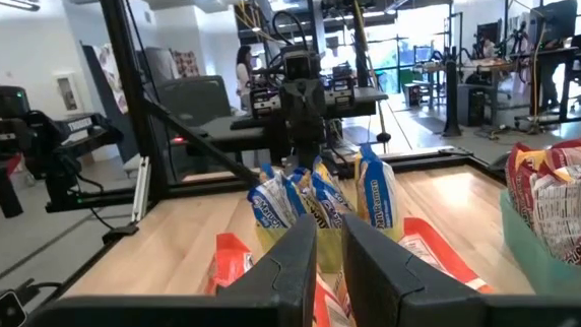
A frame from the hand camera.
Am I right that the point at 315,11 is closer to the camera than the point at 265,117, or not? (Y/N)
N.
Am I right that the point at 185,211 is closer to the camera than the point at 577,192, or not? (Y/N)
N.
Am I right that the point at 206,192 is closer to the camera than the point at 325,290, or not? (Y/N)
N.
how far away is the point at 397,72 from the camera in this shot
522.6 cm.
